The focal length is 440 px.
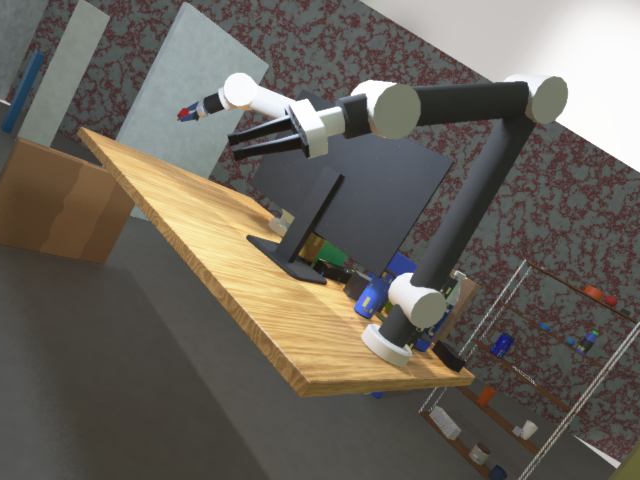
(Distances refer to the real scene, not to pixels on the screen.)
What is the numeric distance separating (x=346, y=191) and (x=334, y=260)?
0.31 metres

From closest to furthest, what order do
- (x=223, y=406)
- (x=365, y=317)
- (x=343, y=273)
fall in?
(x=365, y=317) < (x=343, y=273) < (x=223, y=406)

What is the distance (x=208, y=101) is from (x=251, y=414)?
4.133ft

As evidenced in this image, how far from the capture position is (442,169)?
102.5cm

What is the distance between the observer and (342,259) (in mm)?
1393

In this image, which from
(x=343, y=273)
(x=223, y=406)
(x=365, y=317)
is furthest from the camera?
(x=223, y=406)

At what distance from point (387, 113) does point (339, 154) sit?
1.663 ft

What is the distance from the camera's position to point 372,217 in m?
1.10

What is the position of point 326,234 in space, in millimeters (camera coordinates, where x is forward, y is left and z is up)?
(1158, -17, 14)

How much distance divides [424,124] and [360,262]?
0.43m

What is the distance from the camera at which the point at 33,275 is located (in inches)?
73.69

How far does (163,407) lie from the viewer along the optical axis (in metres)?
1.58

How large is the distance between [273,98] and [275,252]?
0.54 metres

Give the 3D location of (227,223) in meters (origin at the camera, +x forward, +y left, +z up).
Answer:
(1.241, 0.261, 0.047)

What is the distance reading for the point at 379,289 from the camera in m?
1.11

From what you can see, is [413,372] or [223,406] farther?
[223,406]

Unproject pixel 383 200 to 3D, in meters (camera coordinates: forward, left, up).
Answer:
(1.089, -0.156, 0.097)

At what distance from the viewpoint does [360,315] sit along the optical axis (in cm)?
112.6

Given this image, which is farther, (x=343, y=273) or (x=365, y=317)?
(x=343, y=273)

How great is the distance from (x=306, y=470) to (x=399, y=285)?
3.752 feet

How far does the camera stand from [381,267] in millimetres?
1061

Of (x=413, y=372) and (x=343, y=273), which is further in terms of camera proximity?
(x=343, y=273)

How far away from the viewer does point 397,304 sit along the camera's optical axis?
93.0cm
